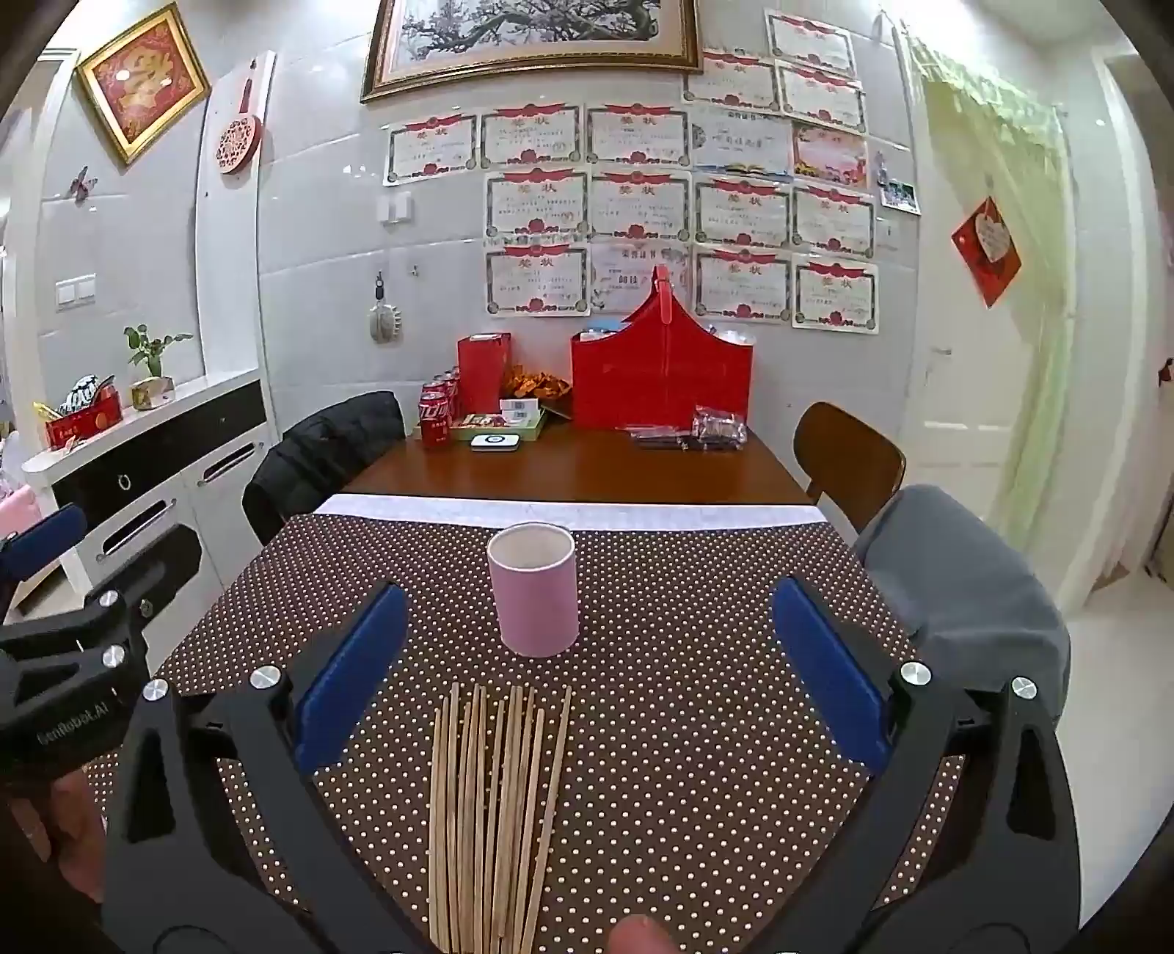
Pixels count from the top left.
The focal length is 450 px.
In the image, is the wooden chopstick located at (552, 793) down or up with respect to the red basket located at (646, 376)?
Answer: down
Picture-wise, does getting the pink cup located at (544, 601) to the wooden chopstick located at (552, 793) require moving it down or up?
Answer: down
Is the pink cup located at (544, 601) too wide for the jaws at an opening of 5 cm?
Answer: Yes
